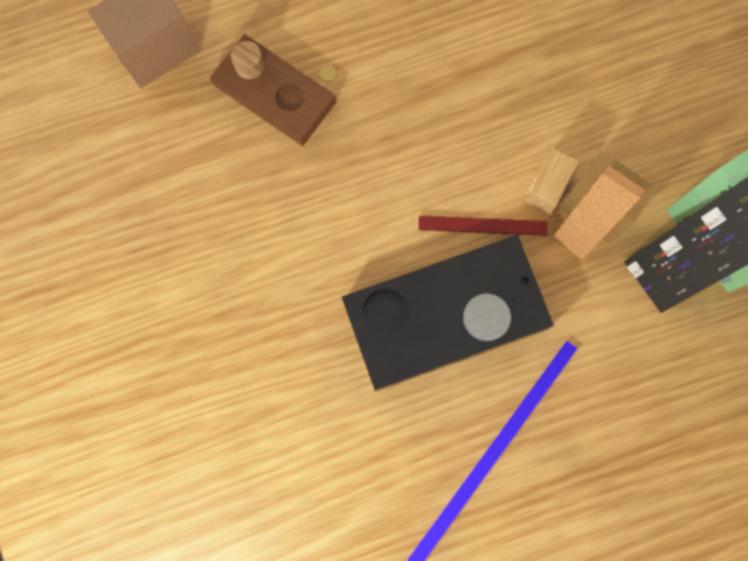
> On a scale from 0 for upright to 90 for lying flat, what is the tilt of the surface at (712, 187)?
around 0°
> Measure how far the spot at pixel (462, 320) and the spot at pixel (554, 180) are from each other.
around 184 millimetres
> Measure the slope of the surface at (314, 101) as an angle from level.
around 0°
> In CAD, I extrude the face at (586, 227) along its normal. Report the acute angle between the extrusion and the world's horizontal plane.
around 13°
